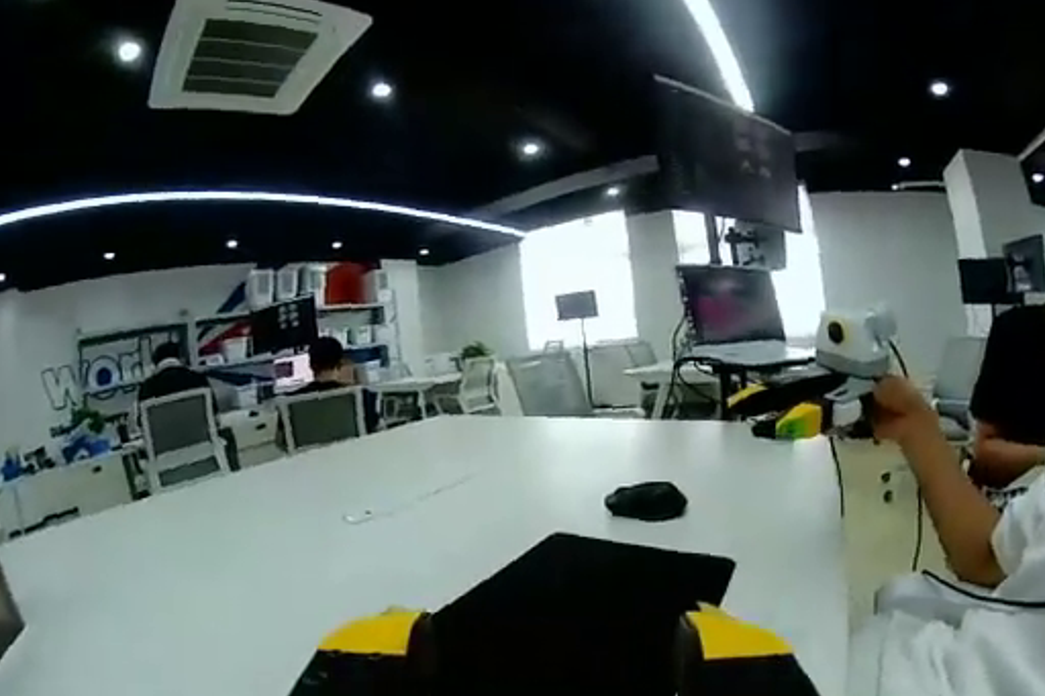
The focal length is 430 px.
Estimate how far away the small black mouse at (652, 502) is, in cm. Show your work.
Physical size ~ 9.9 cm
Opposite edges: (605, 502), (686, 502)
Size in pixels = 686 - 605 = 81 px
Distance from the camera = focal length * physical size / size in pixels = 430 * 9.9 / 81 = 52.6 cm
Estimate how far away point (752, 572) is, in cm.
34.3
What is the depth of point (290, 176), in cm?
307.4
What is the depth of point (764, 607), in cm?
28.8
